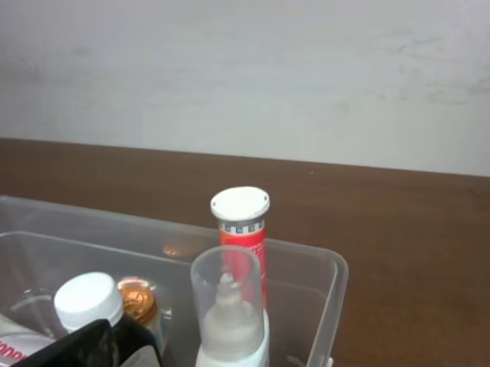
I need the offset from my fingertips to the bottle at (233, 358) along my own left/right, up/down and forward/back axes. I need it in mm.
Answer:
left by 28 millimeters / down by 63 millimeters / forward by 52 millimeters
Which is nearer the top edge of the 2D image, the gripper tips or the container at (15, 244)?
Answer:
the container at (15, 244)
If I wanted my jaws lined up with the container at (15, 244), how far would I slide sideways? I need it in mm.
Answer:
left by 253 millimeters
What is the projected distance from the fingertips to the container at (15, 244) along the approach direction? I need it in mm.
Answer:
211 millimeters
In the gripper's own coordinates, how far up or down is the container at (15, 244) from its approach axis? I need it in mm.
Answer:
down by 99 millimeters
